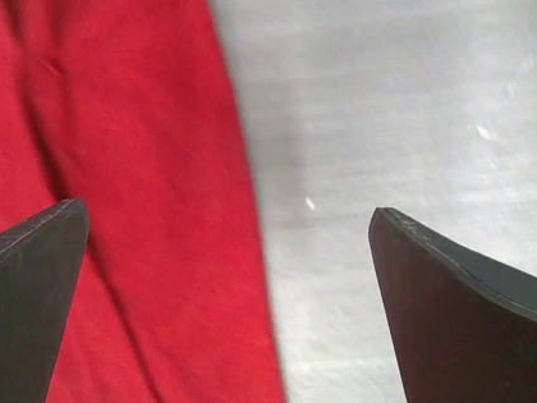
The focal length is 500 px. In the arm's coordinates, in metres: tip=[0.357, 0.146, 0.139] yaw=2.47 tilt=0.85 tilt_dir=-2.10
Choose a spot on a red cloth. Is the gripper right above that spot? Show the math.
Red cloth: pixel (23, 60)
Where the gripper would land: (267, 184)
Gap right in the image ≈ -0.134 m
Gap up in the image ≈ 0.069 m
Image right, in the arm's axes = (cos(yaw), sin(yaw)) = (cos(2.47), sin(2.47)) = (-0.783, 0.622)
Image up, in the arm's axes = (-sin(yaw), cos(yaw)) = (-0.622, -0.783)
Move = gap right × image right + gap up × image up = -0.134 × (-0.783, 0.622) + 0.069 × (-0.622, -0.783) = (0.062, -0.137) m
Target = tip + move = (0.357, 0.146) + (0.062, -0.137) = (0.419, 0.009) m
Distance to move = √(0.062² + (-0.137)²) = 0.150 m
Lined up (within 0.02 m)? 0.150 ≥ 0.02, so no
